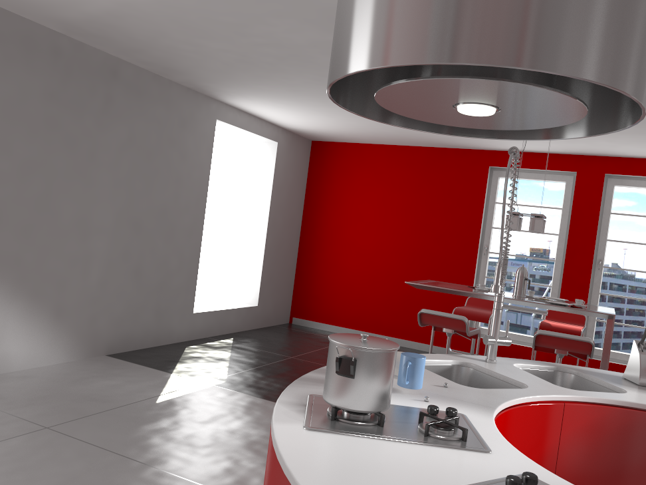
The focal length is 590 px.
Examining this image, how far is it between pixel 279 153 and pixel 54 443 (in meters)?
4.95

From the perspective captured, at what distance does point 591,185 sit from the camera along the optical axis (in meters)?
6.72

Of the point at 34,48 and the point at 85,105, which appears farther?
the point at 85,105

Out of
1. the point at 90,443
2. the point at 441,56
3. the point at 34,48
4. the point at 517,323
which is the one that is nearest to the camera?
the point at 441,56

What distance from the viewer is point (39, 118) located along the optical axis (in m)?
4.45

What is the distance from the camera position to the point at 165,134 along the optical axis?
5677 millimetres

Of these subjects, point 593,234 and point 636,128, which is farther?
point 593,234

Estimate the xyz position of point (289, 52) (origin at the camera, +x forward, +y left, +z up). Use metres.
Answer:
(4.26, 0.24, 1.37)

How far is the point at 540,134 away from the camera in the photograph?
1.48 meters

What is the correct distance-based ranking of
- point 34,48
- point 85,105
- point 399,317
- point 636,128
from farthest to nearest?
point 399,317 → point 636,128 → point 85,105 → point 34,48

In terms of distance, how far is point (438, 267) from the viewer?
746cm

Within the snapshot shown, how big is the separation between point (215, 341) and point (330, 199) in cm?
270

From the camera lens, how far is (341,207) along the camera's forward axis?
318 inches

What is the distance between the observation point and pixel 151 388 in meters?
4.52

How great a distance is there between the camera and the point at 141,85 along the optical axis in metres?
5.33

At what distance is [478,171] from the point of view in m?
7.29

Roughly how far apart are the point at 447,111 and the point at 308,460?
814 mm

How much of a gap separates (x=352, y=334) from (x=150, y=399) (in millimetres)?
3079

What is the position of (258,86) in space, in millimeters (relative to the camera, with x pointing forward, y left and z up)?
(5459, 598, 1435)

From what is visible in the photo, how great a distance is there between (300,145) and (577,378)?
5.95m

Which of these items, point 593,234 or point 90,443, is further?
point 593,234

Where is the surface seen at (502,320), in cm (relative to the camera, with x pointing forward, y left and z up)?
(721, -221, -96)

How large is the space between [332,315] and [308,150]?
2312 mm
